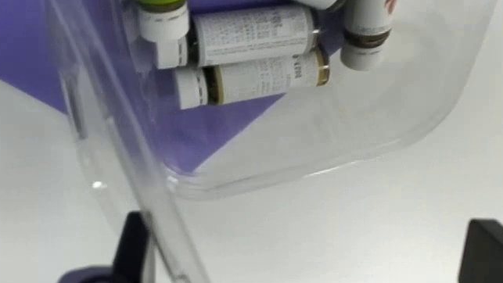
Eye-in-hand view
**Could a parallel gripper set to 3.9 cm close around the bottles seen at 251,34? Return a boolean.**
true

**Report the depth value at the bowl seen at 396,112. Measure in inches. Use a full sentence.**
The camera sees the bowl seen at 396,112 at a depth of 14 in.

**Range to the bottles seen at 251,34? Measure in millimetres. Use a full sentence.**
The camera sees the bottles seen at 251,34 at a depth of 259 mm.

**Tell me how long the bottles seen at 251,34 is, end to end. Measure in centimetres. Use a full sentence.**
End to end, the bottles seen at 251,34 spans about 8 cm.

